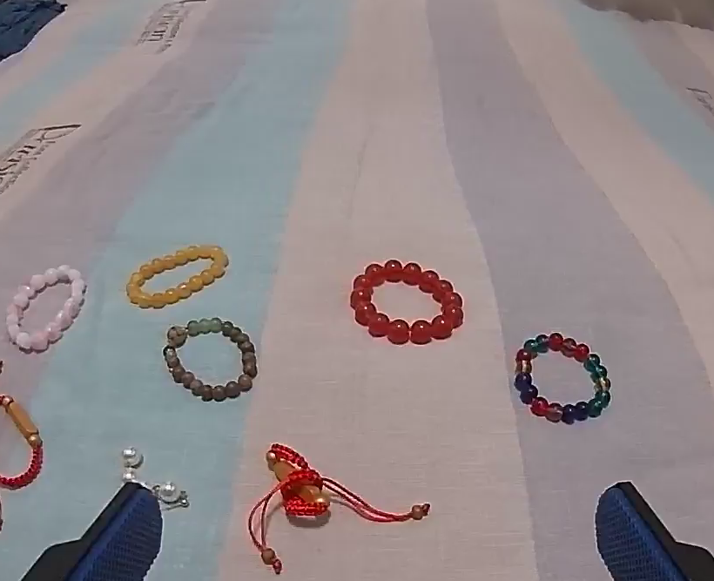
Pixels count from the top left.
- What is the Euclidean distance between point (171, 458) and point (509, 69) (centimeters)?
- ~74.1 centimeters
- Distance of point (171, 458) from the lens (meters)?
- ~0.266 meters
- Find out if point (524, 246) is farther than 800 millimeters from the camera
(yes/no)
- no
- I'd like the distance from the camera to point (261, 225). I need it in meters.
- ~0.422 meters
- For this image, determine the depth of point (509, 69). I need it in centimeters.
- ~76.3 centimeters
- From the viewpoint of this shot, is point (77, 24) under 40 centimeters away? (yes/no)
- no
